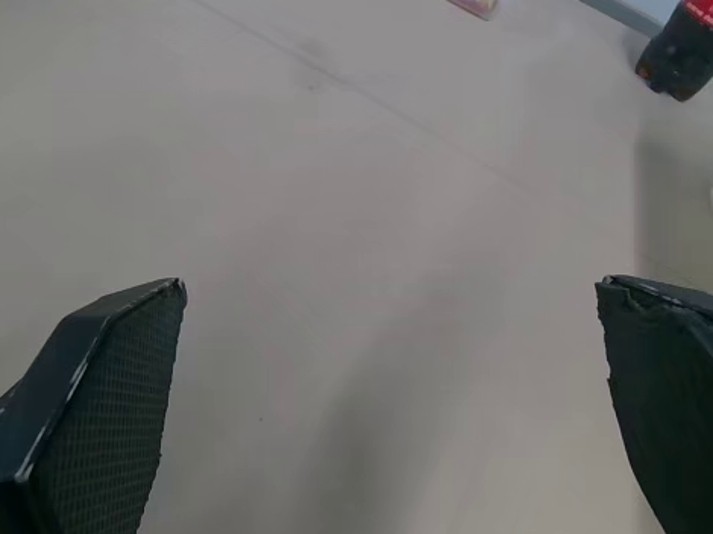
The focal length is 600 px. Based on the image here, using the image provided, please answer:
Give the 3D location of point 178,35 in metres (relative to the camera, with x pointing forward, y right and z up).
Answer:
(0.312, -0.096, 0.125)

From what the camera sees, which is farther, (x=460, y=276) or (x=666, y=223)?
(x=666, y=223)

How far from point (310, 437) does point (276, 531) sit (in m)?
0.032

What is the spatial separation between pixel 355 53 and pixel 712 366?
0.333 metres

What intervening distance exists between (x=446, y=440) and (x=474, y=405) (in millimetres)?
21

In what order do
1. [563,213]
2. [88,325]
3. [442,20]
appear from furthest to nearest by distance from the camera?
[442,20] > [563,213] > [88,325]

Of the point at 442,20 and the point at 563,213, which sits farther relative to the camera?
the point at 442,20

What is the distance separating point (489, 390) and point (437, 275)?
0.184 feet

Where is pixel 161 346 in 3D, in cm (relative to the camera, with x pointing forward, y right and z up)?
(9.1, -3.0, -1.2)

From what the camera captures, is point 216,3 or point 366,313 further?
point 216,3

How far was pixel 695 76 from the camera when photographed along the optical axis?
496 mm

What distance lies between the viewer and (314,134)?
29.9 cm

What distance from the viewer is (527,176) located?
343mm

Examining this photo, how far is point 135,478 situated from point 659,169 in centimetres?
42.1

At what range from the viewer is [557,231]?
0.319 m

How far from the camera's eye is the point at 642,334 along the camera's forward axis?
0.283 feet

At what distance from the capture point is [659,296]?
84mm

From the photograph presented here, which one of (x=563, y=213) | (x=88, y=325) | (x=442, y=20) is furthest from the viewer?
(x=442, y=20)

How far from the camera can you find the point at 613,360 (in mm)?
96

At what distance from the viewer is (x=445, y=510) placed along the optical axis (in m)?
0.193

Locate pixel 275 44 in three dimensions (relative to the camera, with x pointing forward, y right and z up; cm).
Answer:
(34.2, -4.7, 13.0)

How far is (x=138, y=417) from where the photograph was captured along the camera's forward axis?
0.080 meters

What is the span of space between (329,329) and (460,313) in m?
0.062
